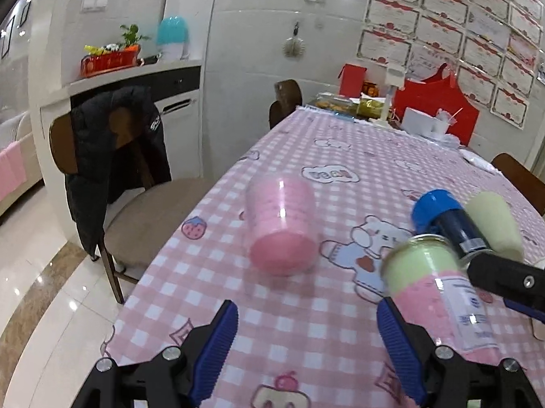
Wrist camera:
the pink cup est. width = 2.1 inches
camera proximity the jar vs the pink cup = The jar
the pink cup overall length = 3.5 inches
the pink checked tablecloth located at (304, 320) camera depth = 7.1 inches
